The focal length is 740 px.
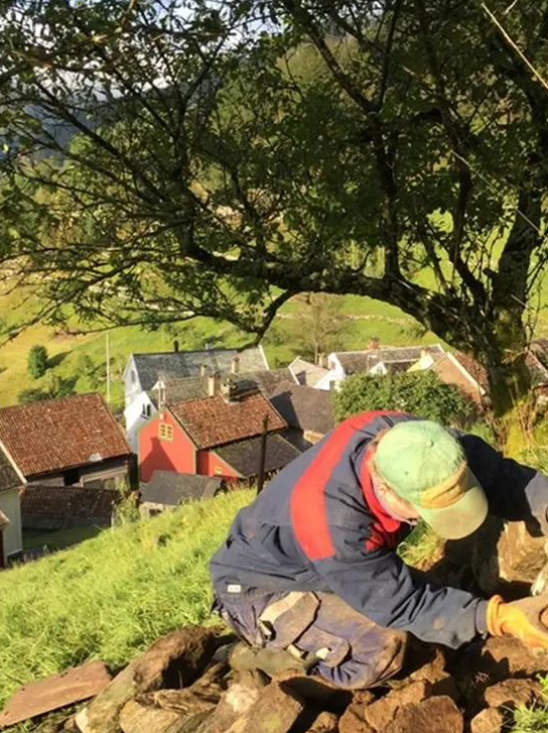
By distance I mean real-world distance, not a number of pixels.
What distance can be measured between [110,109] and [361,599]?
4729 millimetres

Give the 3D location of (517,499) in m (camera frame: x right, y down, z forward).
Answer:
(1.23, 0.67, 3.63)

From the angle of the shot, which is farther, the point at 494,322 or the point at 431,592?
the point at 494,322

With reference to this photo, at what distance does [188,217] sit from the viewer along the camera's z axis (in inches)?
245

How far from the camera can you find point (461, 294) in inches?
283

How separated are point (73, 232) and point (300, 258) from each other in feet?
6.71

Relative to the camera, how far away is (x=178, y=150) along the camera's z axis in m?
6.21

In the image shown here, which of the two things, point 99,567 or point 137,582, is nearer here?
point 137,582

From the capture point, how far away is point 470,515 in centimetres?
303

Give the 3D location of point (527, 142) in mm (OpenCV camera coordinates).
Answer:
(2139, -1881, 6249)

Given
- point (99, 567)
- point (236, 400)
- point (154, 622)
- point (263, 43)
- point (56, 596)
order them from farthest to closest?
point (236, 400) → point (99, 567) → point (56, 596) → point (263, 43) → point (154, 622)

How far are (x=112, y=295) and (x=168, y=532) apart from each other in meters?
5.56

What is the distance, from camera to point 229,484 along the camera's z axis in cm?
3459

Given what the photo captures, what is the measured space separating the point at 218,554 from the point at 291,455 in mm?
34162

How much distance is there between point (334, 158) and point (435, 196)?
3.15ft

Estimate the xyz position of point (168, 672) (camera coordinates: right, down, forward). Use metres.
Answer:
(-0.59, 1.72, 4.06)

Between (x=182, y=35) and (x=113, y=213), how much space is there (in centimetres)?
230

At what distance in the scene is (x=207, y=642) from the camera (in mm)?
4321

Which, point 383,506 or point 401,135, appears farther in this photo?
point 401,135

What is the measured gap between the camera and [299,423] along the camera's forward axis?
44.9 meters

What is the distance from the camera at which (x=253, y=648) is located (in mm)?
4007

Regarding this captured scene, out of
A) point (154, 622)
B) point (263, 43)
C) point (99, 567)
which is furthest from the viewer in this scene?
point (99, 567)

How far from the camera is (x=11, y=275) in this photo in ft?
18.5
